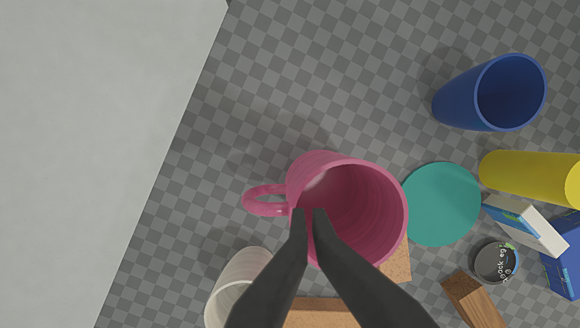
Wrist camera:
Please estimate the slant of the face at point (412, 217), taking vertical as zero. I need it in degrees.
roughly 90°
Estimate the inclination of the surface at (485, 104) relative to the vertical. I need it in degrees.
roughly 12°
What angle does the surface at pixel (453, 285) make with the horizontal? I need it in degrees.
roughly 90°
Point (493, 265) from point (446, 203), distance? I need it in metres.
roughly 0.102 m
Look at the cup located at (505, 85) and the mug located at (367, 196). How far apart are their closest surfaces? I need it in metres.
roughly 0.096 m
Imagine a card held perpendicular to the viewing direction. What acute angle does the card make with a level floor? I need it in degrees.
roughly 8°
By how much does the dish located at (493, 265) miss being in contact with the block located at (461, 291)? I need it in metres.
roughly 0.008 m
